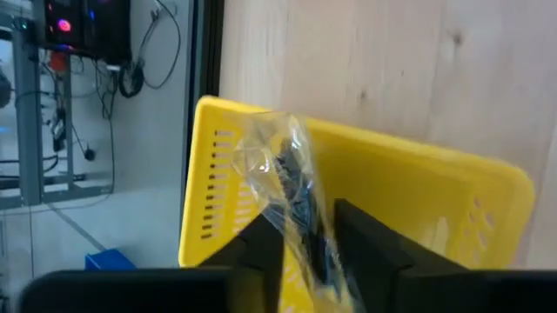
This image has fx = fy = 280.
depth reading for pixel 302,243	89 mm.
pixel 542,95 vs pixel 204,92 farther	Pixel 204,92.
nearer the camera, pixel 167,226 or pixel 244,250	Pixel 244,250.
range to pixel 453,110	135 mm.
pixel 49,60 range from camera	1698 mm.
